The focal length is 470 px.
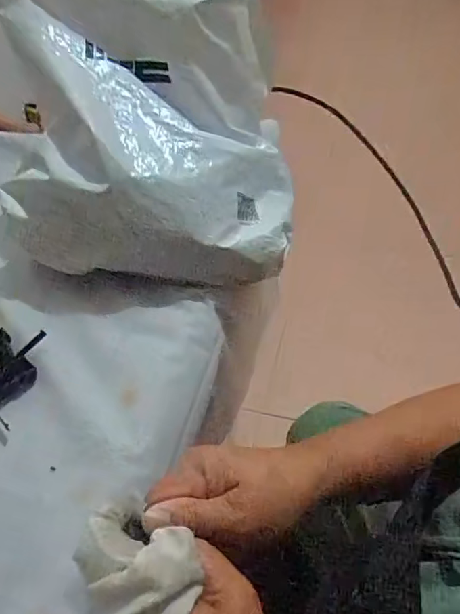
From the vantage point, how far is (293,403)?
1.098 metres

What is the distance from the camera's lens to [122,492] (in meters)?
0.322

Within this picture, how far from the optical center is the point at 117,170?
0.415 meters

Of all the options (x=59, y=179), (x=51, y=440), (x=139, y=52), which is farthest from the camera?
(x=139, y=52)

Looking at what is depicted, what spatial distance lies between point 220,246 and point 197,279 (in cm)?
4.1

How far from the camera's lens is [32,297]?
0.458 meters

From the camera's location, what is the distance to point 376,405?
1100mm

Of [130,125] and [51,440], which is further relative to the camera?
[130,125]

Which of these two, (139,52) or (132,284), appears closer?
(132,284)

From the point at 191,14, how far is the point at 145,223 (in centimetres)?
21.6

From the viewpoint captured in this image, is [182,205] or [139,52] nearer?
[182,205]

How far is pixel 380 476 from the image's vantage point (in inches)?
11.08

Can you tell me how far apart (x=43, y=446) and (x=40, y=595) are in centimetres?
10.5

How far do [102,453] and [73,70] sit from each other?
344 mm

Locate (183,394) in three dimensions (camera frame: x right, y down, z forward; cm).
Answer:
(-3.9, 7.3, 38.5)

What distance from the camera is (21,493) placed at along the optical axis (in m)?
0.329

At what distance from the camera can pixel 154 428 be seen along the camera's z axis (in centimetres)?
35.9

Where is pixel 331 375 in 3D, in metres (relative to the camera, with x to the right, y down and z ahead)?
(0.230, 0.159, 1.091)

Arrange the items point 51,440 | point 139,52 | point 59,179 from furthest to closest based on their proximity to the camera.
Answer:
point 139,52 > point 59,179 > point 51,440

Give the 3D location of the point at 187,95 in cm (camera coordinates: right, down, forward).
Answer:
(-4.4, -20.5, 47.9)

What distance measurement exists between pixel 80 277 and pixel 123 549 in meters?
0.293

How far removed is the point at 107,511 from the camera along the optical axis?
0.750 ft

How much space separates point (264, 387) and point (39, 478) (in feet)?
2.612
